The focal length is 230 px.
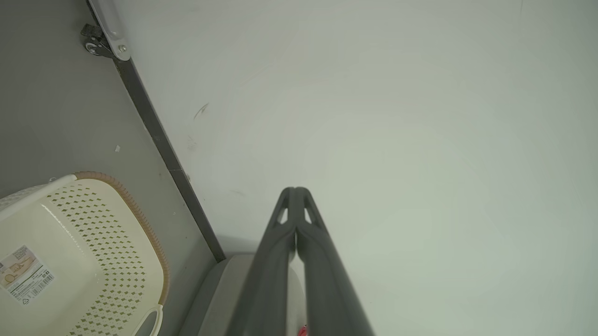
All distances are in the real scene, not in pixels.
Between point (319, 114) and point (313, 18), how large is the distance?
0.19 metres

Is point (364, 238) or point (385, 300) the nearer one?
point (364, 238)

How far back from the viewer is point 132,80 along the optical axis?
0.53 m

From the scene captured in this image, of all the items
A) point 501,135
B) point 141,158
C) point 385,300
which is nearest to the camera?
point 501,135

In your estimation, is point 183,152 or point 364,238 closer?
point 183,152

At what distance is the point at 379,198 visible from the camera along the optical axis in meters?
0.62

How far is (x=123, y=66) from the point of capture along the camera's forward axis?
50.7 cm

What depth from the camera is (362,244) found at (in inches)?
28.18

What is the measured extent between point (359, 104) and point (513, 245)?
0.62 meters

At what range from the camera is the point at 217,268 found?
72.2cm

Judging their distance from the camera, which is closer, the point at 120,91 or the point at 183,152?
the point at 120,91

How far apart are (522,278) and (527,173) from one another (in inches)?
16.82

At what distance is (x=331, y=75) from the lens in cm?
47.8

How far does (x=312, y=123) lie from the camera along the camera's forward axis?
538mm

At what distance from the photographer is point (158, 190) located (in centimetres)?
60.7

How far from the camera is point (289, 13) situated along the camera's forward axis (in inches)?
16.92

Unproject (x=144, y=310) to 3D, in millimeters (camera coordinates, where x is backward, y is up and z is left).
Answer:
(-394, -258, 273)

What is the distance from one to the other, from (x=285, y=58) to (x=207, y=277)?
66.6 cm

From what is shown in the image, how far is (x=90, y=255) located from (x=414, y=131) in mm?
693

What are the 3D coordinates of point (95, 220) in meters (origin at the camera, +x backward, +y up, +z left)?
(-0.383, -0.096, 0.349)

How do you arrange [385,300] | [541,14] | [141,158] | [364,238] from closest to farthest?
[541,14] → [141,158] → [364,238] → [385,300]

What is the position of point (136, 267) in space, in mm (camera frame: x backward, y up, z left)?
(-423, -195, 305)

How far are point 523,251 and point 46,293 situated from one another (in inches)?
43.42
